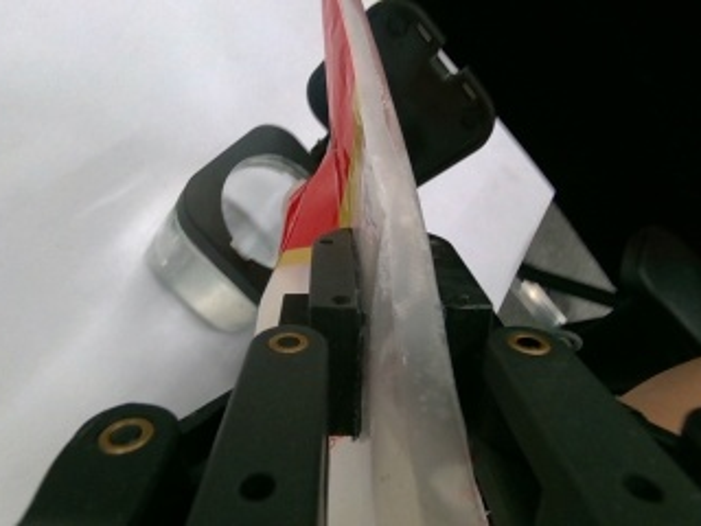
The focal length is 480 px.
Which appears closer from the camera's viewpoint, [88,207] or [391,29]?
[391,29]

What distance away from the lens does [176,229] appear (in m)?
0.21

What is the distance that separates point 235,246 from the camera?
0.20 meters

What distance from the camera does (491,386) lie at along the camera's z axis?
0.07 metres

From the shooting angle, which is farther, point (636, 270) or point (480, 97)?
point (636, 270)

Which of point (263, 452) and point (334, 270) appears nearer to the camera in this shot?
point (263, 452)

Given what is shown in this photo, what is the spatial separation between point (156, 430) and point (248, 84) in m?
0.31

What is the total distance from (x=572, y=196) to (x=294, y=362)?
132.8 cm

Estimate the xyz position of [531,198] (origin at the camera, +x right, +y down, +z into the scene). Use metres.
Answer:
(0.178, -0.064, 0.477)

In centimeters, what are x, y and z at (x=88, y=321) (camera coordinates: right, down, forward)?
(-13.3, 2.9, 23.5)

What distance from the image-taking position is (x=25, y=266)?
225 mm

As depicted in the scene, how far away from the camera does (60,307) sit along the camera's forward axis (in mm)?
229

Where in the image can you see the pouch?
[393,272]

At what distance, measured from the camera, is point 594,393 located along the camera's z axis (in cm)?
6.5

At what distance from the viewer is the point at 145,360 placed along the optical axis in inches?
9.64

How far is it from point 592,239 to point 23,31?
1.39 meters

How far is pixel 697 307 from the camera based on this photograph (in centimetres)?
40.3

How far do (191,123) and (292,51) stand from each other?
11.1 centimetres
